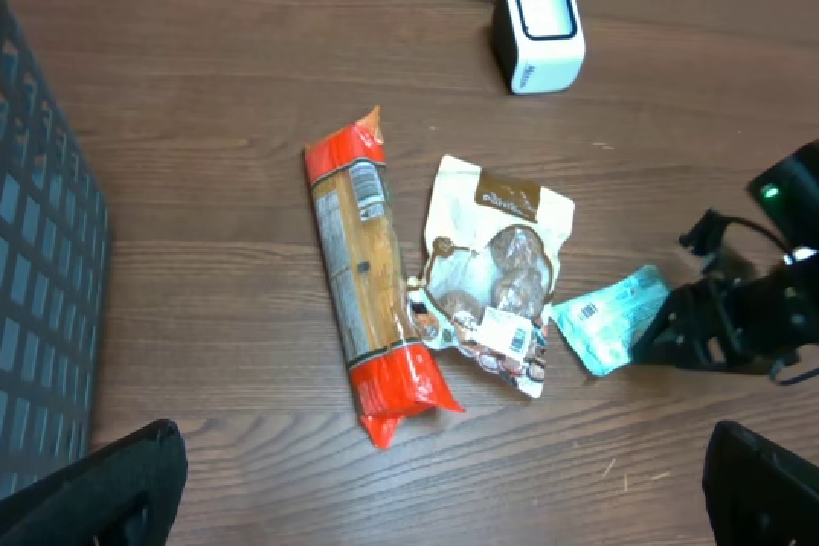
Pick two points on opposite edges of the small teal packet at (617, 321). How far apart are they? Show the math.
True span: about 6.3 cm
Endpoints: (604, 289), (630, 350)
Apparent span = sqrt((630 - 604)^2 + (350 - 289)^2) = 66 px
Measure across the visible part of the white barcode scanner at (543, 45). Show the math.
True span: about 11.0 cm
Endpoints: (493, 45), (584, 45)
Apparent span = 584 - 493 = 91 px
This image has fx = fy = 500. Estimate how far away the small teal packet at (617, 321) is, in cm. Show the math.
Distance = focal length * true span / apparent span = 500 * 6.3 / 66 = 47.7 cm
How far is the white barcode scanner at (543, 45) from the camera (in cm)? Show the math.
Distance = focal length * true span / apparent span = 500 * 11.0 / 91 = 60.4 cm
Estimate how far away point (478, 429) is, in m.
0.436
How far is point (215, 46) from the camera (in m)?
0.550
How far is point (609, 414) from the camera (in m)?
0.464
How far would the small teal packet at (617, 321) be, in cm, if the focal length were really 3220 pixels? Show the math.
Distance = focal length * true span / apparent span = 3220 * 6.3 / 66 = 307.4 cm
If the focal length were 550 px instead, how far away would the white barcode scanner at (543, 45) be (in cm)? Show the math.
Distance = focal length * true span / apparent span = 550 * 11.0 / 91 = 66.5 cm
